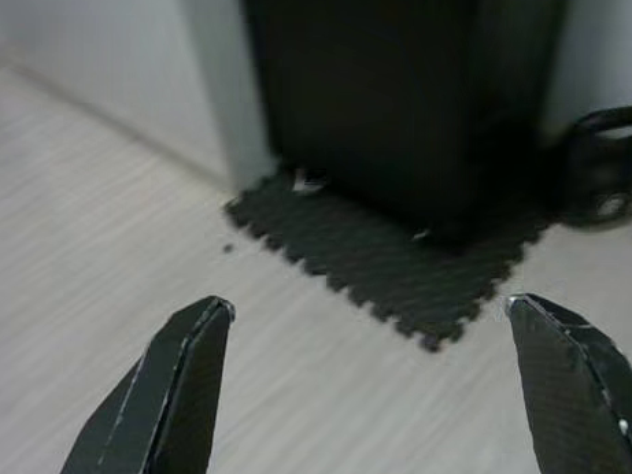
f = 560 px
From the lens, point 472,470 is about 79.2 centimeters away.
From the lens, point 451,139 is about 86.8 centimeters away.
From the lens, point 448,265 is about 101.5 centimeters away.
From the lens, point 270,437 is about 83.9 centimeters away.
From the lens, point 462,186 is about 93.1 centimeters away.
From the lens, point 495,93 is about 87.5 centimeters away.
